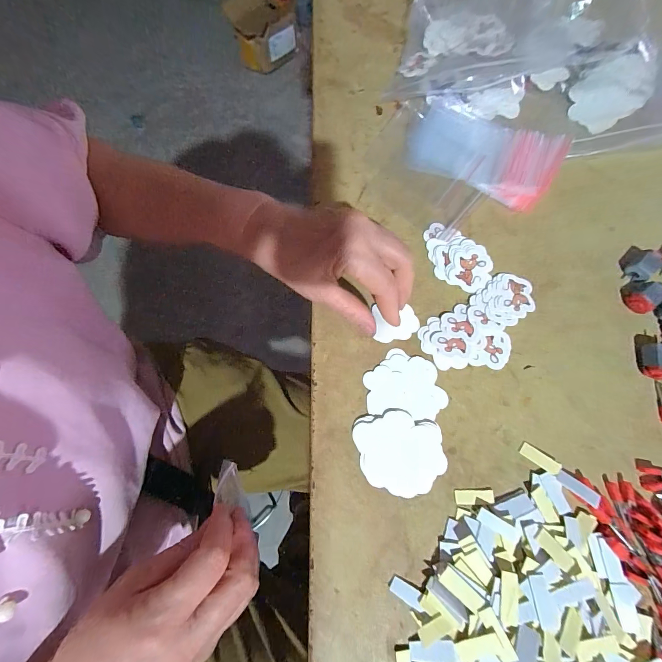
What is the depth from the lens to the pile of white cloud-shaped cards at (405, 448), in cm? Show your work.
Opposite edges: (359, 459), (447, 459)
Actual span parallel to the image plane ≈ 6.8 cm
Span in the image = 447 - 359 = 88 px
Focal length ≈ 330 px
Distance from the camera = focal length · actual span / span in the image = 330 · 6.8 / 88 = 25.5 cm
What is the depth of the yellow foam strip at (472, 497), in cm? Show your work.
Opposite edges: (454, 498), (494, 497)
Actual span parallel to the image plane ≈ 3.0 cm
Span in the image = √((494 - 454)² + (498 - 497)²) = 40 px
Distance from the camera = focal length · actual span / span in the image = 330 · 3.0 / 40 = 24.8 cm
